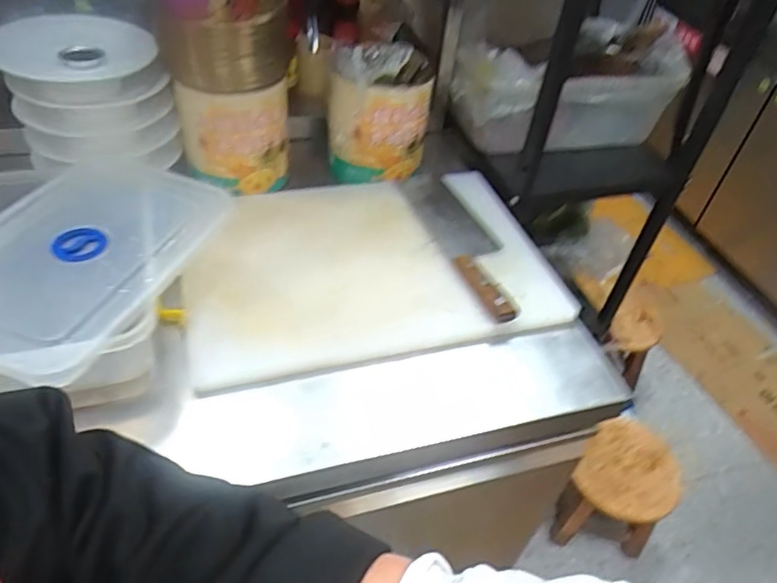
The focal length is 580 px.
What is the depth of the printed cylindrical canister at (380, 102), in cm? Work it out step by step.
Edge pixels: (380, 41), (380, 181)
Physical size ≈ 21.2 cm
Size in pixels = 181 − 41 = 140 px
Distance = focal length × physical size / size in pixels = 580 × 21.2 / 140 = 87.8 cm
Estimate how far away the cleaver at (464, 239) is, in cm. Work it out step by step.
Edge pixels: (416, 175), (518, 315)
Physical size ≈ 24.3 cm
Size in pixels = √((518 − 416)² + (315 − 175)²) = 173 px
Distance = focal length × physical size / size in pixels = 580 × 24.3 / 173 = 81.5 cm
